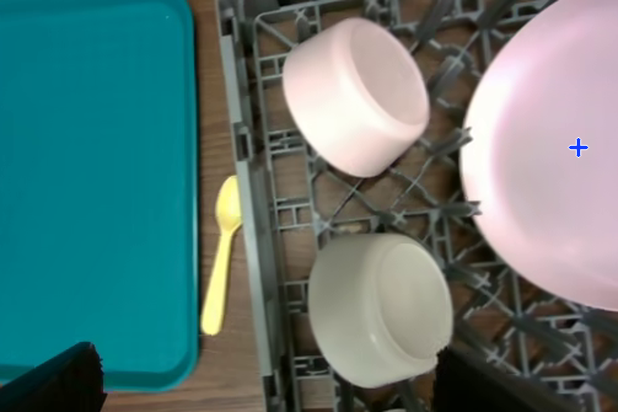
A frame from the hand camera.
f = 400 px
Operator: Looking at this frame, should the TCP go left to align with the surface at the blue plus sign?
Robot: no
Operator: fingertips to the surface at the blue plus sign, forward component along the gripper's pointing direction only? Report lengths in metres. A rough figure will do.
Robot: 0.18m
